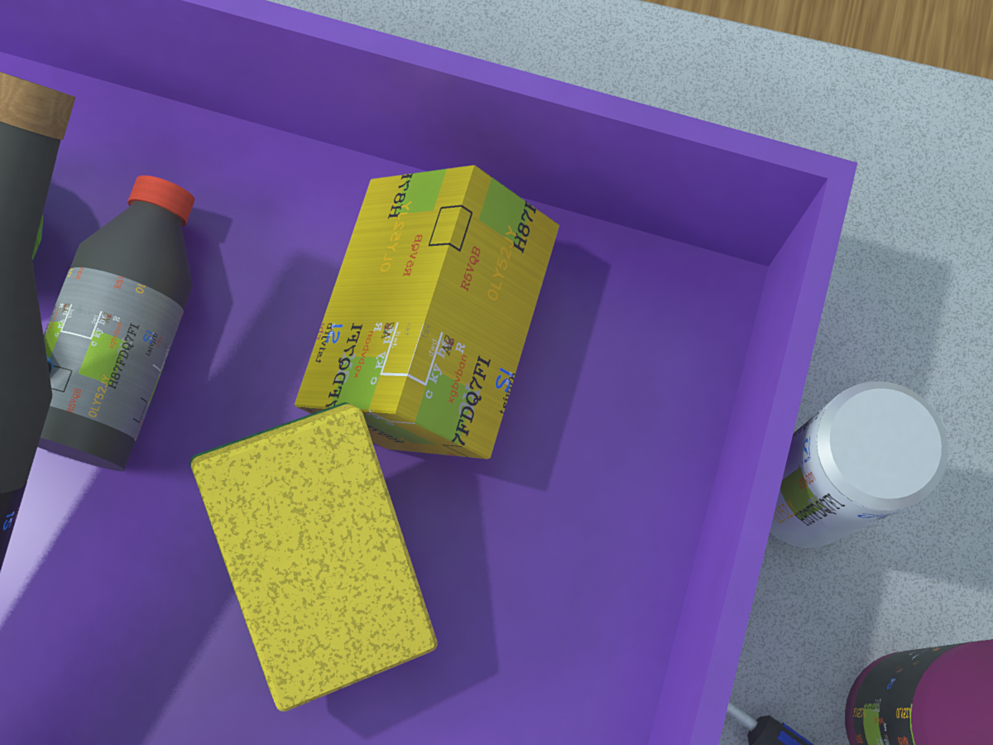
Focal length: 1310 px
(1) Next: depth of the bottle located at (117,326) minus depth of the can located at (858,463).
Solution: 0.087m.
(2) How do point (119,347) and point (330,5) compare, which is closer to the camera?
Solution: Point (119,347).
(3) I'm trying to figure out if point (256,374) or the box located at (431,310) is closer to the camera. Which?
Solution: The box located at (431,310).
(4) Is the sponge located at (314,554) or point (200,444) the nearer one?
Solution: The sponge located at (314,554).
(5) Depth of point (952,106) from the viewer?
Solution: 0.709m.
